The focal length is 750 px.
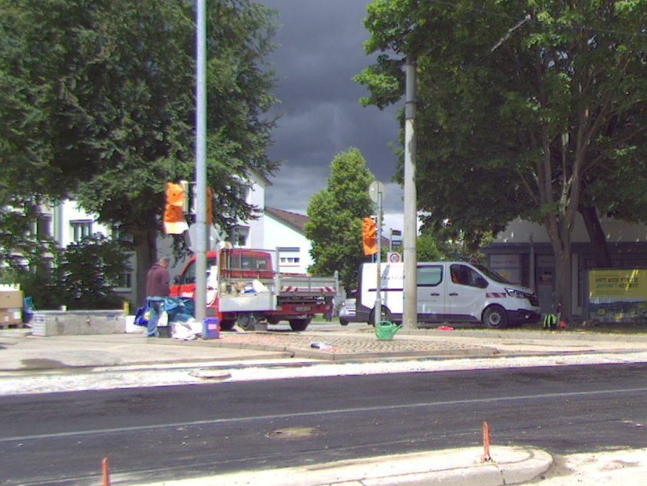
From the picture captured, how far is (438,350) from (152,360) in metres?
4.57

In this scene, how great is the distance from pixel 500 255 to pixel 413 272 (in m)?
17.5

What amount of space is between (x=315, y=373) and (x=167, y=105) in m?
26.2

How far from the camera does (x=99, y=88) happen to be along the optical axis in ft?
110

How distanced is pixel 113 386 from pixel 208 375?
1356 mm

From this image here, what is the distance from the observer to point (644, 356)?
11.4 metres

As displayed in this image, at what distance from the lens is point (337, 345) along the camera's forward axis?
12.8 m

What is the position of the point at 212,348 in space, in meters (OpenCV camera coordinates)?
(-1.81, 1.72, 13.17)

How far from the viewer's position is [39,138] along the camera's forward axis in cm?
3388

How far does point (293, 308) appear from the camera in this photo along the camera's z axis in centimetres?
2120

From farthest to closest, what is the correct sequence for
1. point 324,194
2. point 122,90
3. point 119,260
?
point 324,194 → point 119,260 → point 122,90

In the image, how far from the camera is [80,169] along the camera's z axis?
35.6m

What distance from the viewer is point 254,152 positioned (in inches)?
1548

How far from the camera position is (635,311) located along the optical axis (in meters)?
24.0

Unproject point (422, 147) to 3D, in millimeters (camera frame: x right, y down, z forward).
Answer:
(2640, -2444, 19942)

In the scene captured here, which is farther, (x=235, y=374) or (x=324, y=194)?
(x=324, y=194)

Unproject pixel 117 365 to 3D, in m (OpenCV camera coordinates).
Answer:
(-2.90, 1.72, 11.52)

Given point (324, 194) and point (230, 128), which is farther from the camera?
point (324, 194)

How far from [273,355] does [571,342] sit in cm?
570

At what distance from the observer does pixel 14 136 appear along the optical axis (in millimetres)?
35961

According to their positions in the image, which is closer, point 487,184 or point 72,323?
point 72,323

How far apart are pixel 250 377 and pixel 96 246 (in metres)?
31.7

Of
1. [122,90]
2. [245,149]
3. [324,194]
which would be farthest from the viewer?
[324,194]
